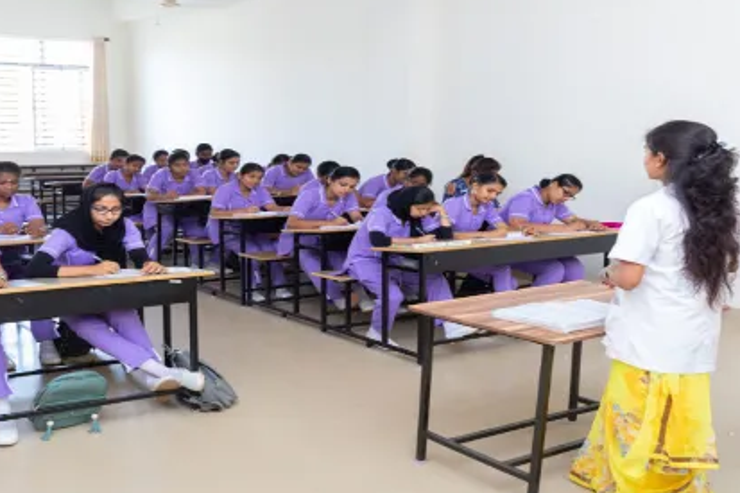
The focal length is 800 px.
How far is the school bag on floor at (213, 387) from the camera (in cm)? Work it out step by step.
Opposite edges: (172, 364), (237, 394)
Actual span ≈ 31.6 cm
Span in pixels = √((237 - 172)² + (394 - 364)²) = 72 px
Distance from the camera = focal length · actual span / span in pixels = 800 · 31.6 / 72 = 351.1 cm
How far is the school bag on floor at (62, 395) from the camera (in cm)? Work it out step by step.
Opposite edges: (34, 406), (108, 390)
Actual span ≈ 31.5 cm
Span in pixels = √((108 - 34)² + (406 - 390)²) = 76 px
Distance from the camera = focal length · actual span / span in pixels = 800 · 31.5 / 76 = 331.6 cm
